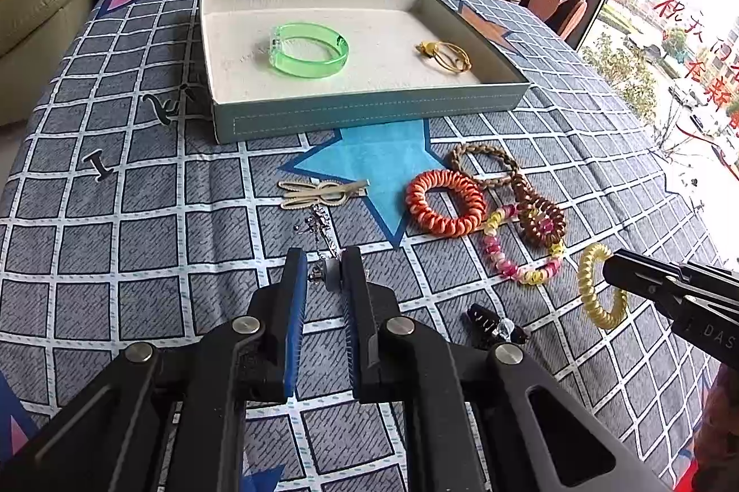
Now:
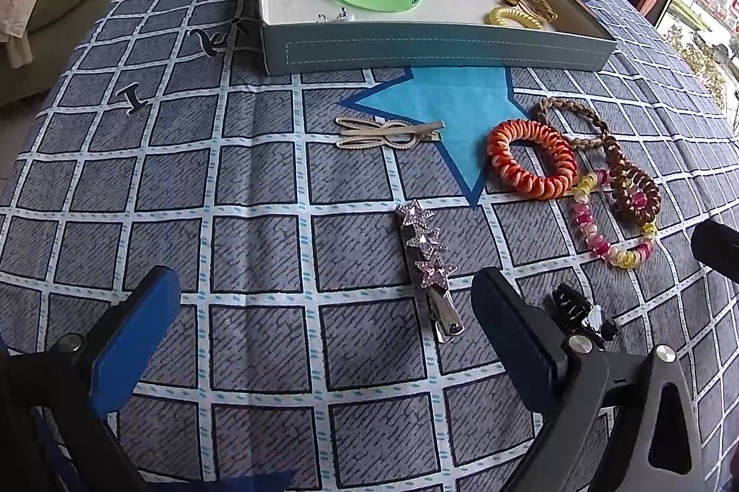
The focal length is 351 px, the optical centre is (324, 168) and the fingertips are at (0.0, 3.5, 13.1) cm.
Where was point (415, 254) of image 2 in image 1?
[350, 292]
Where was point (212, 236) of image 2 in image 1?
[190, 290]
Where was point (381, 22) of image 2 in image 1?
[312, 96]
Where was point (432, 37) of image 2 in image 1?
[357, 104]
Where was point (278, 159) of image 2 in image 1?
[234, 222]
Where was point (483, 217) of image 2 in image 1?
[404, 256]
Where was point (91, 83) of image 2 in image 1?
[56, 147]
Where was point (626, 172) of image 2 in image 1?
[532, 204]
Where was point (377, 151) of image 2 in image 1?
[314, 209]
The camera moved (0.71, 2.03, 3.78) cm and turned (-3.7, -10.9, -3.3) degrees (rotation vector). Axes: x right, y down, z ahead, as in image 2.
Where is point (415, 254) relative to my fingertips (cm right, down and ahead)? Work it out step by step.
In image 1: (350, 292)
Lens distortion: too large to triangulate
Depth ≈ 13.7 cm
Right of the camera ≈ 3.7 cm
Down from the camera ≈ 3.5 cm
From the fingertips = (right, down, depth) - fingertips = (3.7, 3.5, 13.7) - (0.0, 3.5, 13.1) = (3.7, 0.0, 0.6) cm
Would the fingertips close on that exact spot? maybe
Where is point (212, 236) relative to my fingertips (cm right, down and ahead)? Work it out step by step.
In image 1: (190, 290)
Lens distortion: too large to triangulate
Depth ≈ 14.1 cm
Right of the camera ≈ -4.7 cm
Down from the camera ≈ 2.9 cm
From the fingertips = (right, down, depth) - fingertips = (-4.7, 2.9, 14.1) - (0.0, 3.5, 13.1) = (-4.7, -0.6, 1.0) cm
Would the fingertips close on that exact spot? maybe
